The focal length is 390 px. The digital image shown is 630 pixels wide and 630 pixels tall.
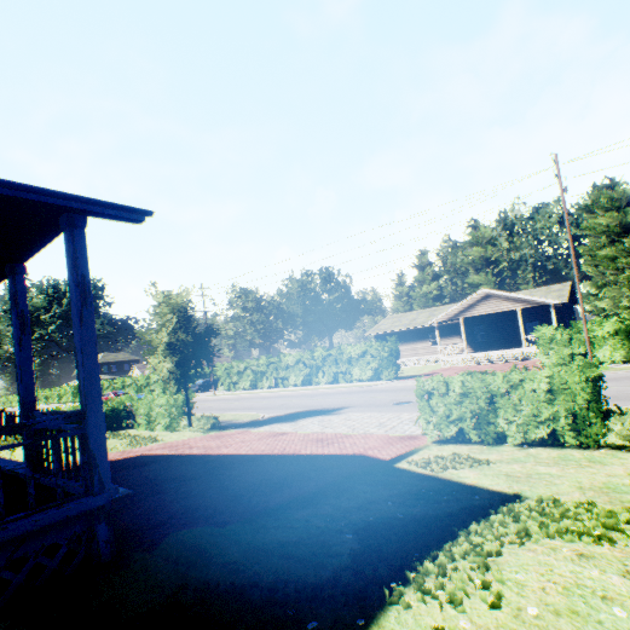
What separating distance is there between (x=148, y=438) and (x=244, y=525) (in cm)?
1269

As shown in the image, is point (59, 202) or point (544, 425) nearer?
point (59, 202)

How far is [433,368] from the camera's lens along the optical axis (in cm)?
3772

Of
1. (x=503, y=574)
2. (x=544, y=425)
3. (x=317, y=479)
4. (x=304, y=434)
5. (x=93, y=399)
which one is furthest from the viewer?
(x=304, y=434)

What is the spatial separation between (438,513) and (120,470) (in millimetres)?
8414

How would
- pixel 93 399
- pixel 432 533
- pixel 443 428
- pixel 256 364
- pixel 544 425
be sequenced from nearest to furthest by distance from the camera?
1. pixel 432 533
2. pixel 93 399
3. pixel 544 425
4. pixel 443 428
5. pixel 256 364

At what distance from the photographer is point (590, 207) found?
231 feet

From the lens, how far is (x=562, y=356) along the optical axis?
22915 mm

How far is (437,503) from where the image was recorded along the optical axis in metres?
5.66

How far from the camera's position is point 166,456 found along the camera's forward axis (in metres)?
11.7

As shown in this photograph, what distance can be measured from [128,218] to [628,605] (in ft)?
20.0

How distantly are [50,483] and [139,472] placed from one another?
14.2 ft

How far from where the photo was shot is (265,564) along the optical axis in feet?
12.9

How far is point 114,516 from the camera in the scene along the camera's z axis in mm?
6194

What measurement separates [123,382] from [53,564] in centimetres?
6037

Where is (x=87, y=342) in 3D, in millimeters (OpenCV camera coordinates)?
(-2758, 358, 4797)

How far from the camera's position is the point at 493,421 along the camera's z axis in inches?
367

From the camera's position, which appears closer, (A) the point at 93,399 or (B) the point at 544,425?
(A) the point at 93,399

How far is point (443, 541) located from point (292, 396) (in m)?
25.7

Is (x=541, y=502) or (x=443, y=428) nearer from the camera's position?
(x=541, y=502)

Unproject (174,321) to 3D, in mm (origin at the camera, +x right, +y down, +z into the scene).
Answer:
(-6153, 336, 17288)

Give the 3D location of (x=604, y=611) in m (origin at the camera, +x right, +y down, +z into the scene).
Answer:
(2.07, 2.12, 2.60)

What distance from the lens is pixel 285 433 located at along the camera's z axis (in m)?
14.7
